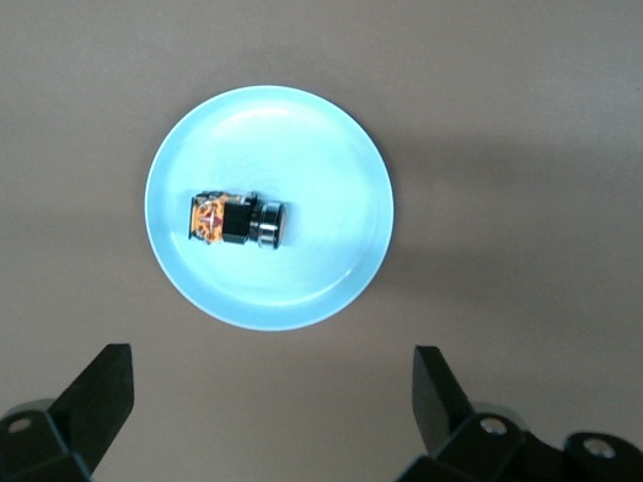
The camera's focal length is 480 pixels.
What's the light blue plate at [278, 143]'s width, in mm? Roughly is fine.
Around 185 millimeters

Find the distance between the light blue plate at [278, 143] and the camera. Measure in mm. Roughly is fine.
Around 358 millimeters

